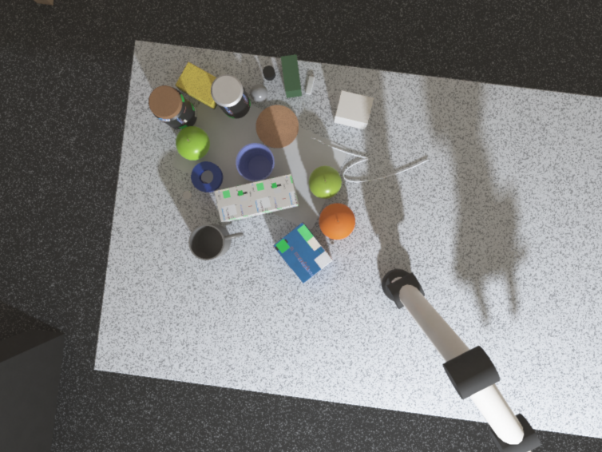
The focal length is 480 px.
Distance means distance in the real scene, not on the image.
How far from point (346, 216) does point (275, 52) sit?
1218 millimetres

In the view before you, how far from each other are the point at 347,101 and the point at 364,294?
16.86 inches

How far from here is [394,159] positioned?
1076 mm

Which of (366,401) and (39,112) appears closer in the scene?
(366,401)

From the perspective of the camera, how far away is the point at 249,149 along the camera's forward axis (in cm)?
102.4

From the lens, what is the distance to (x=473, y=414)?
107.6 centimetres

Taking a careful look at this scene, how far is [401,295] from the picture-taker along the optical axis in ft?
3.083

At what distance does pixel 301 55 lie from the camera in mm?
1979

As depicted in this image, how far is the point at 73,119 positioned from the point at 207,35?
669mm

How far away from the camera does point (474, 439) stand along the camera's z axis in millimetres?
1974

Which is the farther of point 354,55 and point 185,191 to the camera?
point 354,55

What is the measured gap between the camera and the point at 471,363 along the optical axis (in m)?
0.669

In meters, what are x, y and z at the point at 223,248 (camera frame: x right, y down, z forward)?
(-0.165, 0.048, 1.010)

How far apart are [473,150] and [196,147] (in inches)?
24.28

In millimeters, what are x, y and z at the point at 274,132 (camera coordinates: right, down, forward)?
(-61, -213, 1077)

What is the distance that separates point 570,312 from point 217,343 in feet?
2.632

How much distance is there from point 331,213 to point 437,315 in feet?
1.031

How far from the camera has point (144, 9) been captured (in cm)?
199.7

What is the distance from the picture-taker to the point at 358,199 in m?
1.079

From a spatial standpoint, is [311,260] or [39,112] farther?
[39,112]

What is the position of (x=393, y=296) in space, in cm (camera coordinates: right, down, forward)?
(18.6, 14.2, 95.6)
